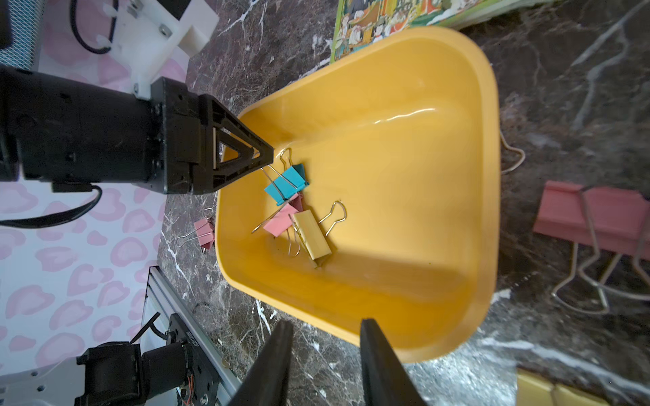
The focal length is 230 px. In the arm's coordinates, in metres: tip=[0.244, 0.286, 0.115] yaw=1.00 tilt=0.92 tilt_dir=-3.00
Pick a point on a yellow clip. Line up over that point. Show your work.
Yellow clip: at (311, 235)
Spot straight below the gripper: (406, 299)
Offset right in the image ≈ -0.087 m
Offset up in the image ≈ 0.044 m
Image right, in the arm's axes = (cos(yaw), sin(yaw)) = (cos(1.00), sin(1.00)) = (0.540, 0.841)
Image up, in the arm's axes = (-sin(yaw), cos(yaw)) = (-0.841, 0.540)
Move = offset right × image right + offset up × image up = -0.087 × (0.540, 0.841) + 0.044 × (-0.841, 0.540) = (-0.084, -0.049) m
New position = tip + move = (0.244, 0.286) + (-0.084, -0.049) = (0.160, 0.237) m
Length of the move = √((-0.084)² + (-0.049)²) = 0.097 m
Lined up to begin with (within 0.02 m)? 0.097 ≥ 0.02, so no
